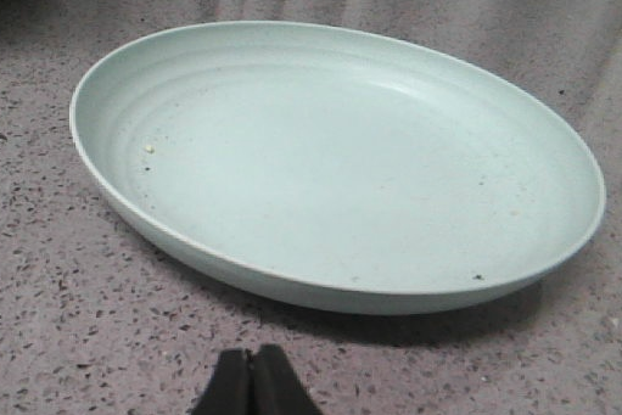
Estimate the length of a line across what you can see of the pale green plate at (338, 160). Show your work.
Real size ≈ 18.2 cm
Opposite edges: (70, 119), (602, 220)
Size in the image = √((602 − 70)² + (220 − 119)²) = 542 px
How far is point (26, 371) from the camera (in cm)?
16.1
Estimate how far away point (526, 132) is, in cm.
26.3
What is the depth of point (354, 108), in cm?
29.7
